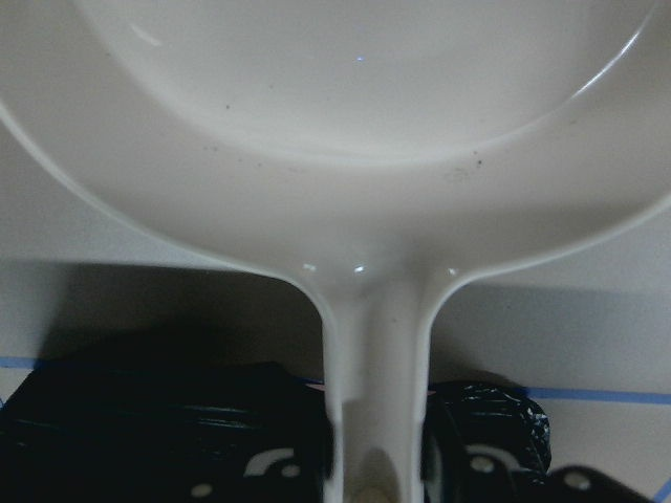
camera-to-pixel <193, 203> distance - 15.0cm.
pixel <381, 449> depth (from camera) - 14.4cm.
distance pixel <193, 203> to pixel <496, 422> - 21.2cm.
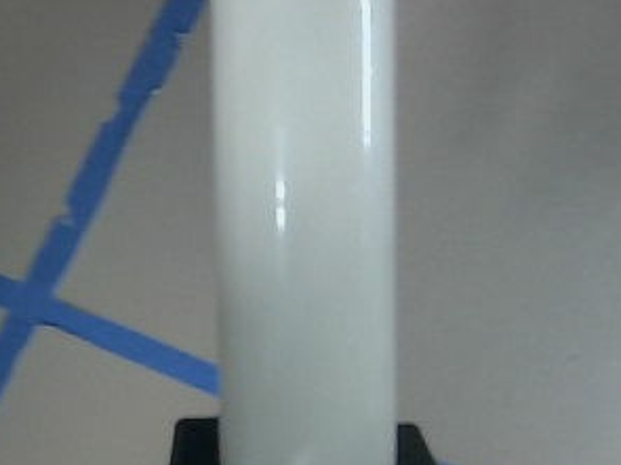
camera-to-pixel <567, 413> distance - 31.9cm.
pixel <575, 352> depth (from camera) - 31.1cm.
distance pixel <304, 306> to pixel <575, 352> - 20.4cm.
